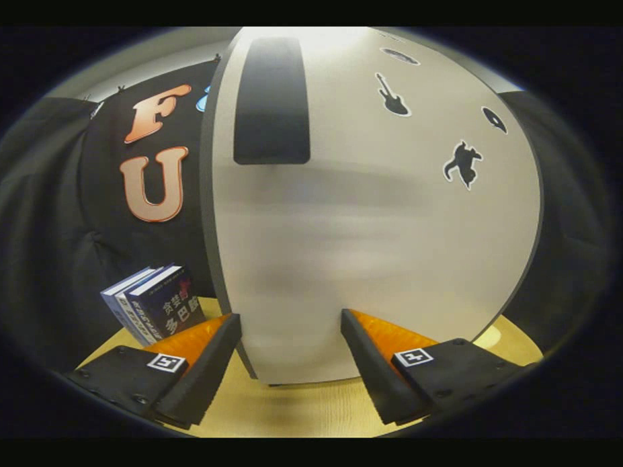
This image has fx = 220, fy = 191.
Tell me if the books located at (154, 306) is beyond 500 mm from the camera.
nope

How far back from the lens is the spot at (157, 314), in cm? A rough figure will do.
28

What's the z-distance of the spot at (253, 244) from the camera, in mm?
150

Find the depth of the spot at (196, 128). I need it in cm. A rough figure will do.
55

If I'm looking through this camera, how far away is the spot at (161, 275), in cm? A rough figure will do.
33

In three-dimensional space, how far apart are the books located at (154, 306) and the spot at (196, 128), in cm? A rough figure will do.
60

